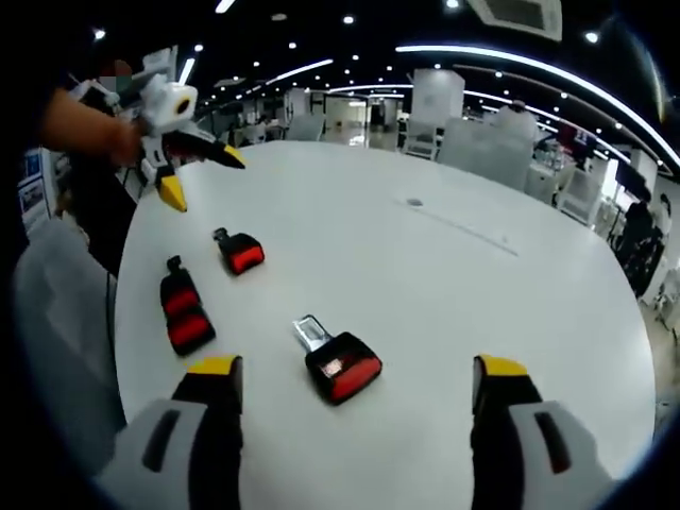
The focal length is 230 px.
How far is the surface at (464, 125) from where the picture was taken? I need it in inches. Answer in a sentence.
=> Relative to the camera, the surface at (464, 125) sits at a depth of 33.6 in.
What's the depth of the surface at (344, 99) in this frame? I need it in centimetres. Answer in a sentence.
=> Seen from the camera, the surface at (344, 99) lies at a depth of 529.5 cm.
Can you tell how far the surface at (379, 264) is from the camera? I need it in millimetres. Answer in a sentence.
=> The z-distance from the camera to the surface at (379, 264) is 304 mm.
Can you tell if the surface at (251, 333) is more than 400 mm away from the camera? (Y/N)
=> N
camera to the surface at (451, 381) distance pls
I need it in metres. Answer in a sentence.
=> The surface at (451, 381) lies at roughly 0.168 m from the camera.
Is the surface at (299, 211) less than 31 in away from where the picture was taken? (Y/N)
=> Y
